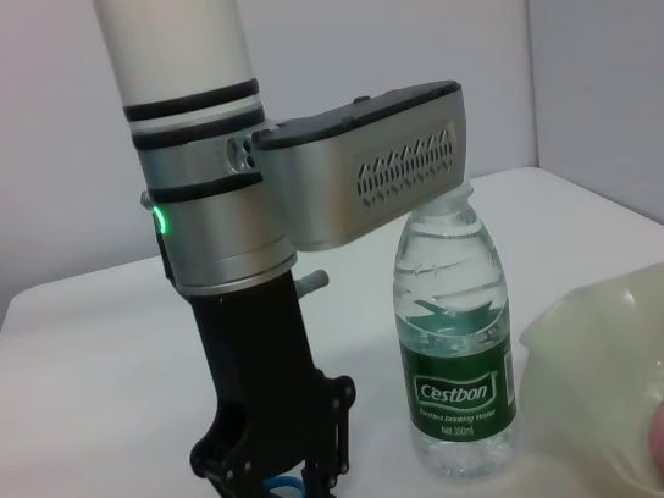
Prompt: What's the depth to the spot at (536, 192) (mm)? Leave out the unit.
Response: 792

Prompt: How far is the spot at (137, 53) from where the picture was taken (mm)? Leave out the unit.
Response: 275

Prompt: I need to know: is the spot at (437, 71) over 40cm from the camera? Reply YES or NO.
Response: YES

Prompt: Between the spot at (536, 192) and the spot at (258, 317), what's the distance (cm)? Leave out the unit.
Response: 55.0

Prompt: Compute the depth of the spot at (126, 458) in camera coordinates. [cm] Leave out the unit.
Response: 47.3

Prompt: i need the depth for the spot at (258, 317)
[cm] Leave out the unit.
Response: 30.9

